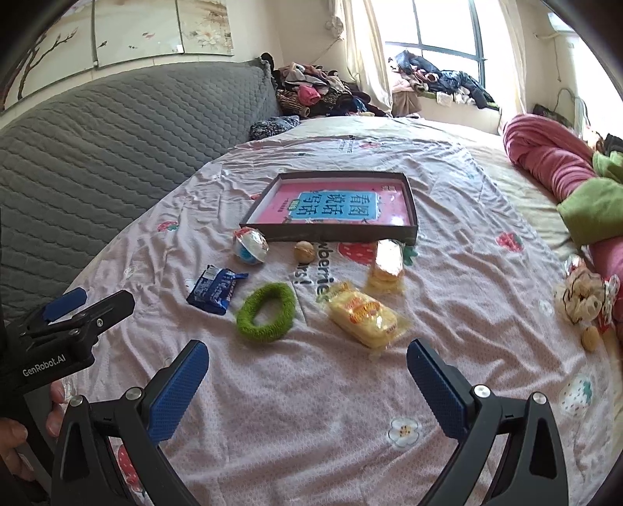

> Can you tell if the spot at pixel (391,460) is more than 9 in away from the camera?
No.
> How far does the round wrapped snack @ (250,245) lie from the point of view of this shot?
13.5 in.
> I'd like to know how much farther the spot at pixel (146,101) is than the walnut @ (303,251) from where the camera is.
8.7 in.
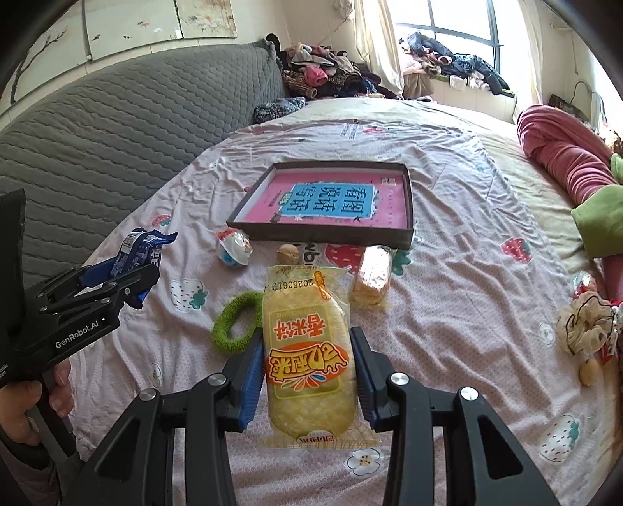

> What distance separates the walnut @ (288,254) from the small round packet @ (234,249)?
3.1 in.
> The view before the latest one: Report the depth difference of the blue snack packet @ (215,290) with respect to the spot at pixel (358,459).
6.0 in.
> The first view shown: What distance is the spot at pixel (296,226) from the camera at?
15.0 in.
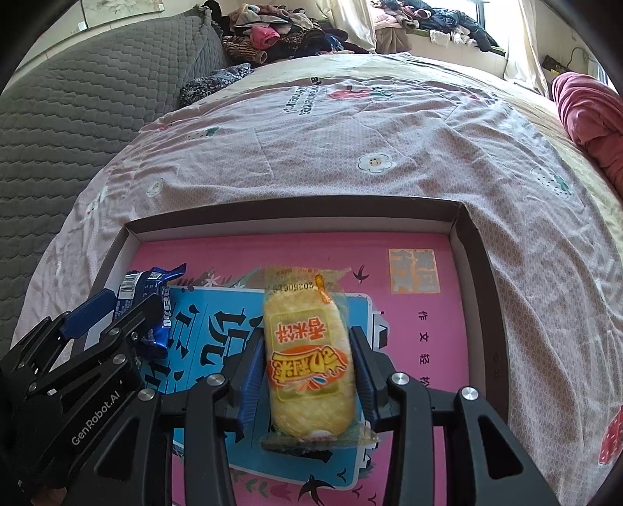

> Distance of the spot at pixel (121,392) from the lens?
2.7 in.
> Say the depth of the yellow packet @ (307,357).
3.8 in.
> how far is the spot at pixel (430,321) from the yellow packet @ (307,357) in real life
3.0 in.
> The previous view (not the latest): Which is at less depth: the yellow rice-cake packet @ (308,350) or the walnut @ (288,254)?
The yellow rice-cake packet.
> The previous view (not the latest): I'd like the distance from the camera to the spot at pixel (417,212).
14.9 in.
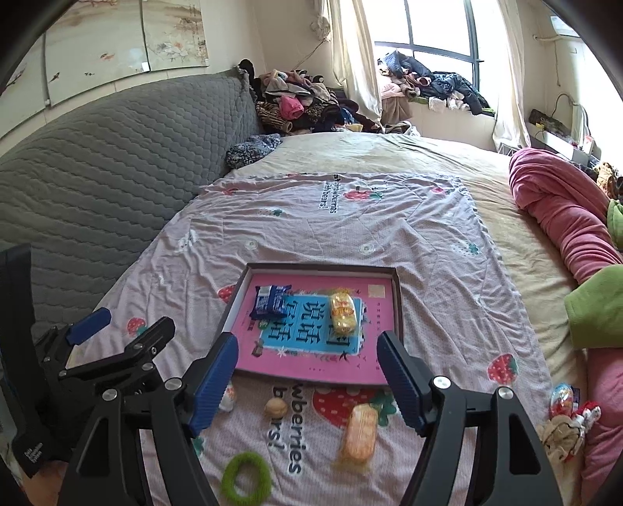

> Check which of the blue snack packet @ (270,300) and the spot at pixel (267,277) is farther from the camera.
The spot at pixel (267,277).
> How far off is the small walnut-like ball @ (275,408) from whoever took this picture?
11.5 in.
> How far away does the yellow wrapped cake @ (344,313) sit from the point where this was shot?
15.1 in.
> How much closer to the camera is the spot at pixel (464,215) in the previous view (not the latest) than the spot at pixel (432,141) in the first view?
24.7 in.
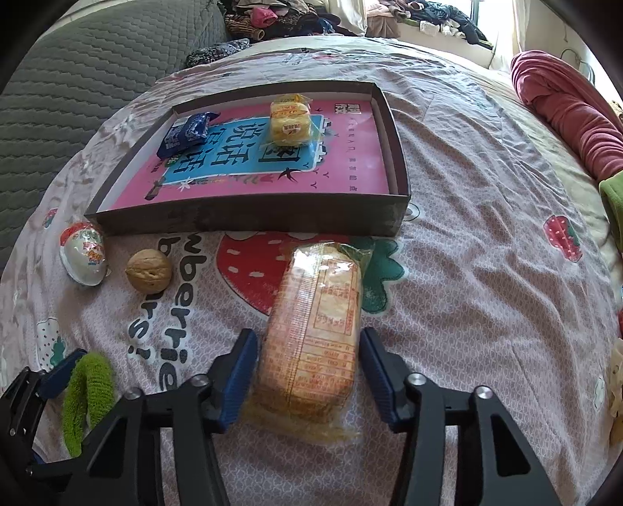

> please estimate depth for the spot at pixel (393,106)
9.4 in.
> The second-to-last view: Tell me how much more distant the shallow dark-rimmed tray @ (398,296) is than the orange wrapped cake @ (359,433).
6.1 in.
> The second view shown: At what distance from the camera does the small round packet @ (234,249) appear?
12.9 in.
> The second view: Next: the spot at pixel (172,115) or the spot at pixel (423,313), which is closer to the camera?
The spot at pixel (423,313).
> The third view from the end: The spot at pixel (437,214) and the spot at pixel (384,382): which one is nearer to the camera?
The spot at pixel (384,382).
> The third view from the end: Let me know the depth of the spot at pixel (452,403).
2.5 in.
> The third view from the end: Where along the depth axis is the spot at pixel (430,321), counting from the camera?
4.9 in.
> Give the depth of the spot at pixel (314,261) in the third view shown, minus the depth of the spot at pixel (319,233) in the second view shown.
-7.6 in.
